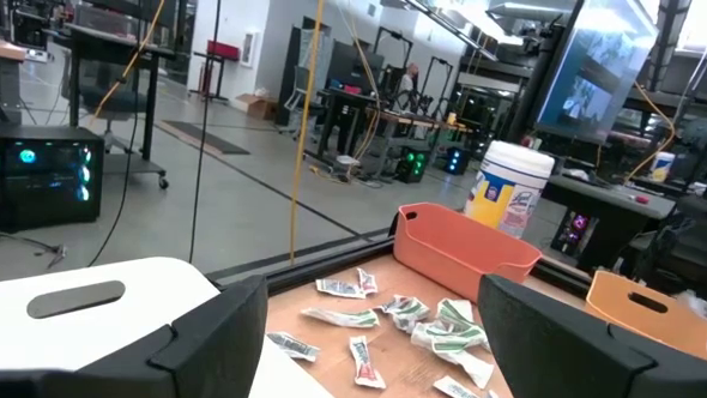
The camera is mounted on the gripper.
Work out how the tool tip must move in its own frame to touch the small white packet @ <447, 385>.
Right: 3.6 inches, down: 8.0 inches, forward: 7.1 inches

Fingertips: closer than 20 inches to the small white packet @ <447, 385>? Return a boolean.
True

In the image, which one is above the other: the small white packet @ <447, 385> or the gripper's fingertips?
The gripper's fingertips

